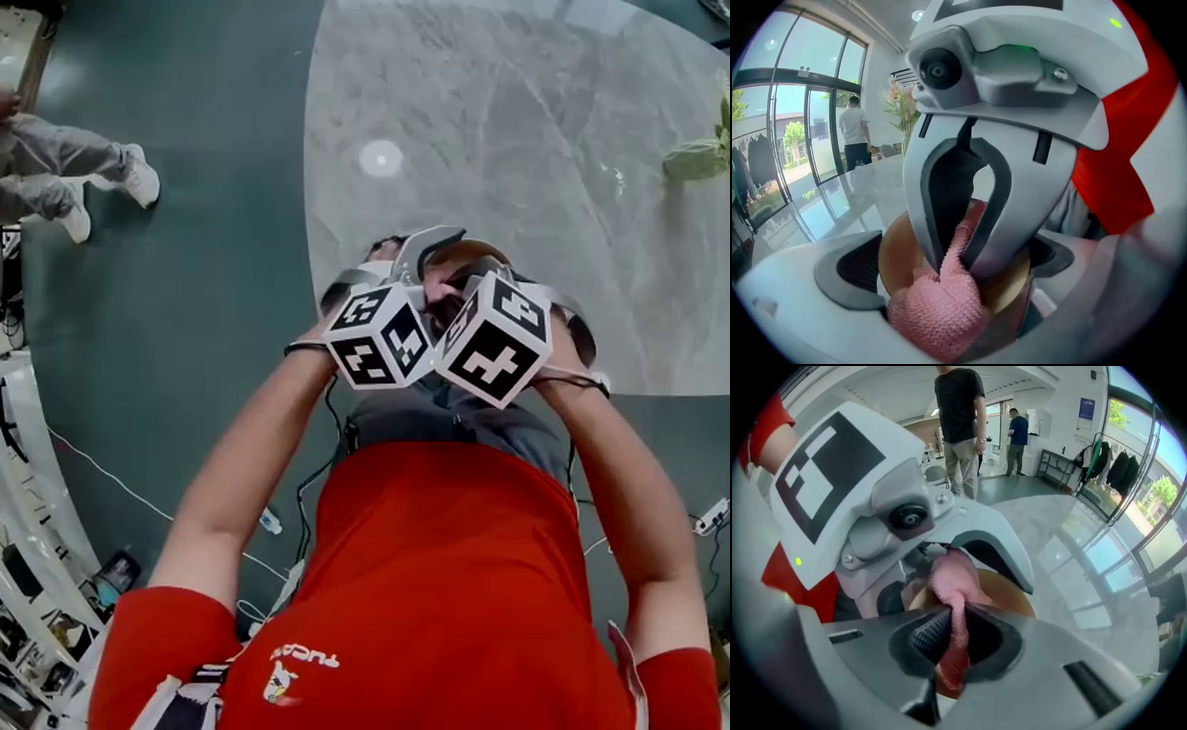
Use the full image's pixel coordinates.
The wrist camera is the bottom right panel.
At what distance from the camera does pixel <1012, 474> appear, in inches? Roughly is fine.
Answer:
approximately 93in
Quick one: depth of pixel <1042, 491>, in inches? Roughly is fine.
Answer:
approximately 67in
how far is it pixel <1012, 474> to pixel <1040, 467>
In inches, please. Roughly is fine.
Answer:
approximately 30in
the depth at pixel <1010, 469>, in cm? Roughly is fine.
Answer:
approximately 232cm
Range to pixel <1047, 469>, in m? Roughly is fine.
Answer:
approximately 1.86m
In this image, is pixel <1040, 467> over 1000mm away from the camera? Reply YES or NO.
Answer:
YES
